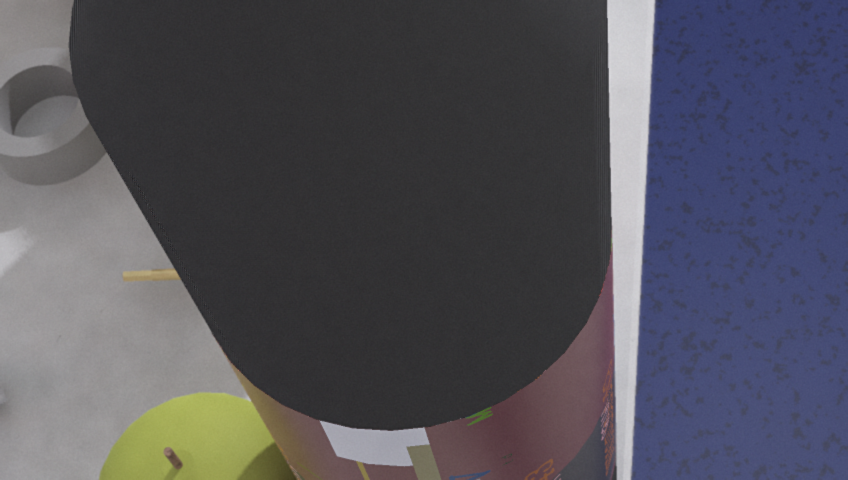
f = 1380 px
Point 276,97 appears at a camera distance of 19 centimetres.
In this photo, of point 448,433 and point 638,152, the one closer to the camera is point 448,433.
Looking through the camera, point 129,413 is about 45 centimetres away.
From the camera's viewpoint, the farther of point 718,429 and point 203,440 is point 718,429.
The range from the camera to point 244,61 is 19 centimetres.
